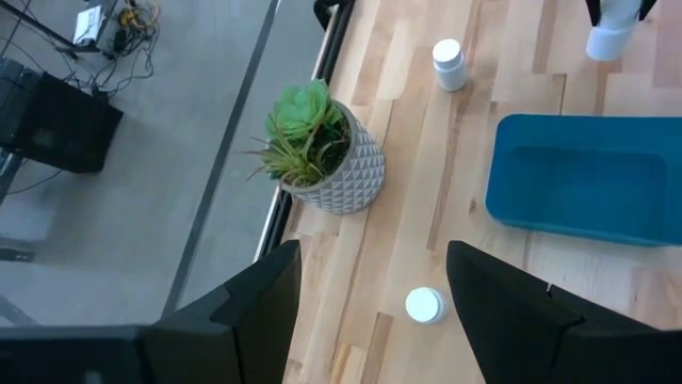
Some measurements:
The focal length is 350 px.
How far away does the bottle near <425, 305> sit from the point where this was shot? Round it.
15 inches
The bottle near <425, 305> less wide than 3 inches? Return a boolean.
true
